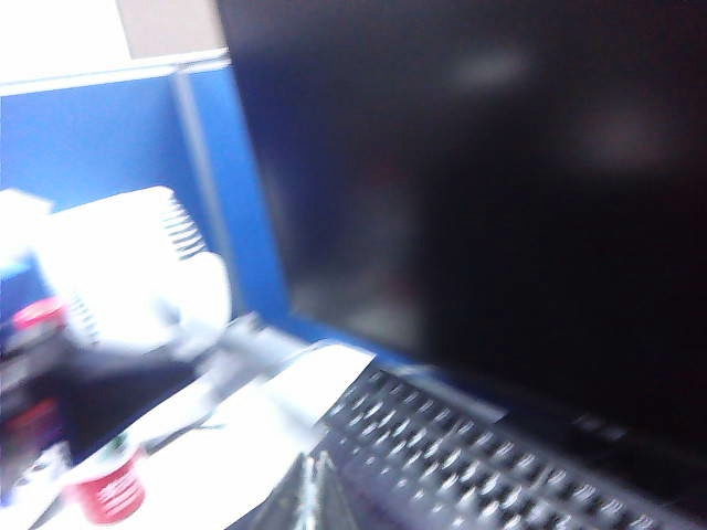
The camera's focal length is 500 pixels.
1. The keyboard at <423, 464> — how far ahead of the fingertips along the approach axis?
Roughly 21.7 cm
2. Is the keyboard at <423, 464> left or right of the robot hand?
Right
3. Is it an upward or downward move in the gripper's image to point at the keyboard at <423, 464>?
Down
